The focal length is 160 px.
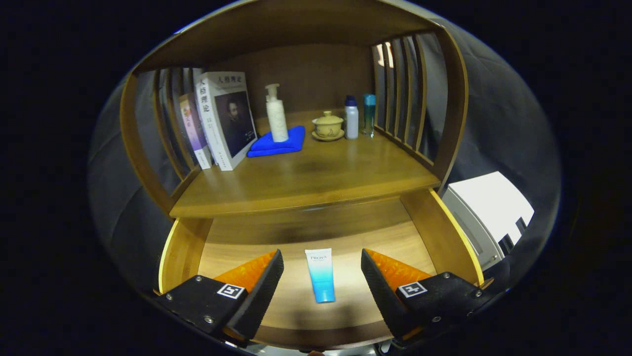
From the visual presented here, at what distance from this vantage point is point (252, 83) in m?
0.354

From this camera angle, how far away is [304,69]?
0.352m

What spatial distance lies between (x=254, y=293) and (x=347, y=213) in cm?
29.6

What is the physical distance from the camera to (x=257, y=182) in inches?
11.15

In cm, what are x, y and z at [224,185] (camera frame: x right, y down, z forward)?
(-19.0, 0.2, 28.0)

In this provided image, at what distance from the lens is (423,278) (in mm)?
73

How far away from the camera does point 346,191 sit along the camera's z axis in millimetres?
246

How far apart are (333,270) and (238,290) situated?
21.8cm

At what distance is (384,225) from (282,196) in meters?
0.219

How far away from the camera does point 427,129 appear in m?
0.261

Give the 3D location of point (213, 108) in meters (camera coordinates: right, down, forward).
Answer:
(-0.206, -0.168, 0.227)

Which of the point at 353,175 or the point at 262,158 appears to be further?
the point at 262,158

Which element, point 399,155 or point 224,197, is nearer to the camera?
point 224,197

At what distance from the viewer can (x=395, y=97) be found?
311 mm

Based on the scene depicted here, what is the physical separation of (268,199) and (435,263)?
330mm

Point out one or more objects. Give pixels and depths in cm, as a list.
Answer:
- white pump bottle (276,114): 35.0 cm
- folded blue cloth (277,147): 36.3 cm
- wooden drawer (434,232): 22.9 cm
- lidded tea cup (328,126): 37.0 cm
- countertop (316,178): 28.0 cm
- small white-and-blue tube (321,275): 22.1 cm

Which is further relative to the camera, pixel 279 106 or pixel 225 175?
pixel 279 106

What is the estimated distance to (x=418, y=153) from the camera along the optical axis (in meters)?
0.300
